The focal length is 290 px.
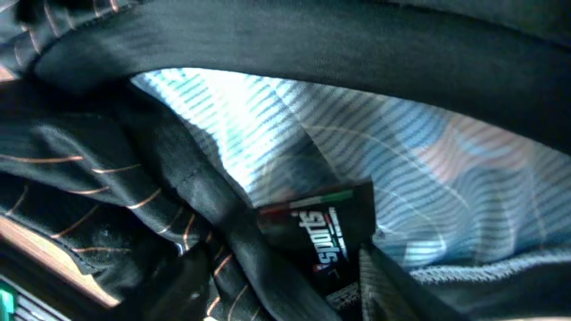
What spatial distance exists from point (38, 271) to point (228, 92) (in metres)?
0.26

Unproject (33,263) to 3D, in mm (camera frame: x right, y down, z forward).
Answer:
(-211, 88, 242)

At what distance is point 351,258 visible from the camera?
0.11 meters

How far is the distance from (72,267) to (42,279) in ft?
0.12

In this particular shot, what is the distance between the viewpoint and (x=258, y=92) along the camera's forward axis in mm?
97

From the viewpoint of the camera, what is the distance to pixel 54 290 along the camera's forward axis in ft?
0.78

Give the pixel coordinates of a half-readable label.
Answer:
(326, 241)

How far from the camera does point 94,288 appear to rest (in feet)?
0.76

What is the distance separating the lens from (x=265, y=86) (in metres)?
0.10

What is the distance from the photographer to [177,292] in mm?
68

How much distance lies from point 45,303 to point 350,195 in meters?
0.27

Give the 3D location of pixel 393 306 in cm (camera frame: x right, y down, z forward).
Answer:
(2.5, 3.4, 6.6)

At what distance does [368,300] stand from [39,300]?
0.909ft

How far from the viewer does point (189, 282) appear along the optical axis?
7.5 centimetres

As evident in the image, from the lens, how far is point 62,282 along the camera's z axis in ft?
0.79
